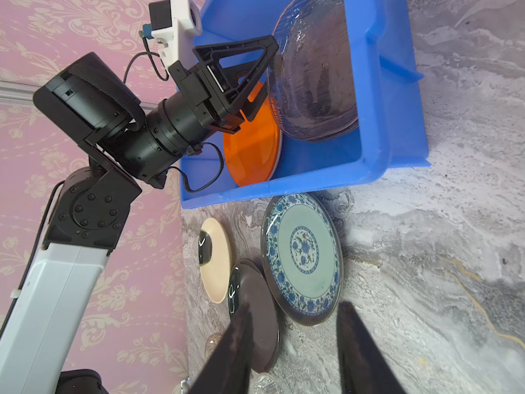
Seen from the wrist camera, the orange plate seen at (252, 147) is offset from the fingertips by six centimetres to the left.
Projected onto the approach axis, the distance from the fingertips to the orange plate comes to thirty-one centimetres.
